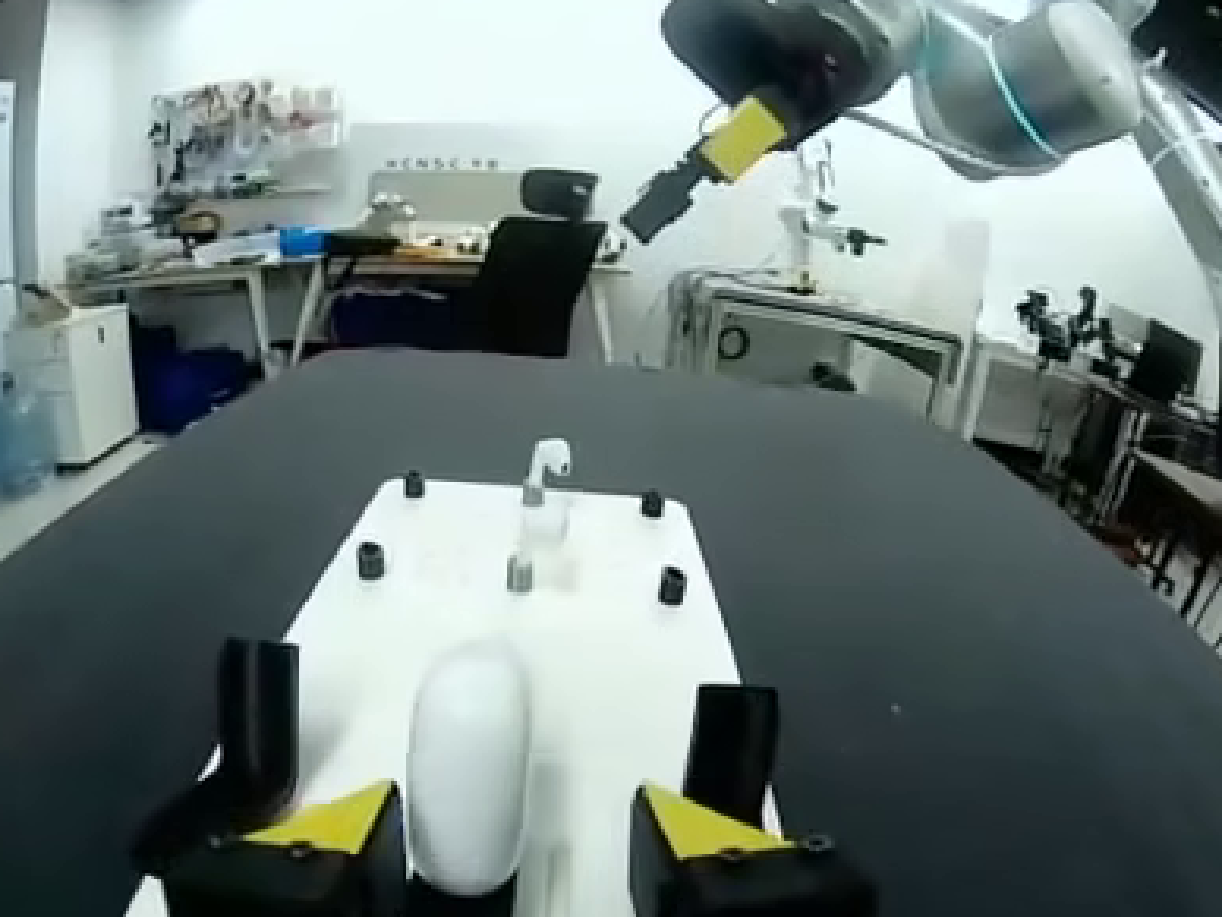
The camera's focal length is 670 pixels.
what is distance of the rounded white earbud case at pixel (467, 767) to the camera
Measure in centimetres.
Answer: The camera is 11.3 cm from the rounded white earbud case at pixel (467, 767).
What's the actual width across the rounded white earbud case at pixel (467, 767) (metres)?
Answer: I'd estimate 0.023 m.
